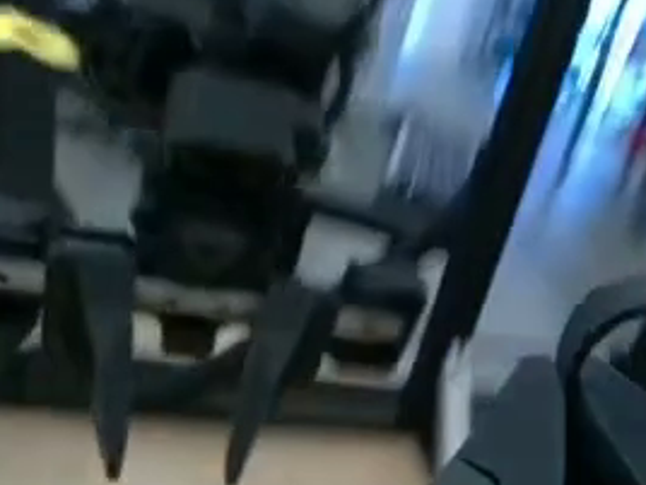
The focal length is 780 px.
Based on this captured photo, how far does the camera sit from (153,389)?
2.273 ft

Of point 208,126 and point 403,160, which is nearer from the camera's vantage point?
point 208,126

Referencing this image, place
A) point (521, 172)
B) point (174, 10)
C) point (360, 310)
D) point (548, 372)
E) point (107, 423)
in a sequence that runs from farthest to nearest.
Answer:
1. point (521, 172)
2. point (174, 10)
3. point (360, 310)
4. point (107, 423)
5. point (548, 372)

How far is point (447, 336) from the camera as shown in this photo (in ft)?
2.273

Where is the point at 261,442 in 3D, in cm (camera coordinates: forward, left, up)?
(68.7, 4.9, -17.0)

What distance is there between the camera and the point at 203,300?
328mm

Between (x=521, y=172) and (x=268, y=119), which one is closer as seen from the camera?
(x=268, y=119)

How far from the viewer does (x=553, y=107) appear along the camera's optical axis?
60.2 cm

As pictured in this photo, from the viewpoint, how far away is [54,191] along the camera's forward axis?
62.7cm

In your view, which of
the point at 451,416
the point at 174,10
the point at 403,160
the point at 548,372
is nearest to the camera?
the point at 548,372

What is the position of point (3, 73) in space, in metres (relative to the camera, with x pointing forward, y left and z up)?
(0.595, 0.216, 0.117)

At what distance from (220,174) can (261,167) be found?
1.8 cm

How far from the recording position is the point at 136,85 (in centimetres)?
40.0

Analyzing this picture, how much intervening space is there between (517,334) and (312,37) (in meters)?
2.651

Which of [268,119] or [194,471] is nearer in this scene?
[268,119]

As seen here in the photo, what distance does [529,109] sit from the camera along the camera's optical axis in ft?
1.975

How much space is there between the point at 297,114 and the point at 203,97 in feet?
0.115

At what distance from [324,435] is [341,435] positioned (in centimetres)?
1.7

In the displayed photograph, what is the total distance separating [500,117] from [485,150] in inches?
1.31

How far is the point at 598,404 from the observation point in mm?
84

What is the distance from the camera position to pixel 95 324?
11.39 inches

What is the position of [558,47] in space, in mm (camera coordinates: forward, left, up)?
(582, -181, 151)
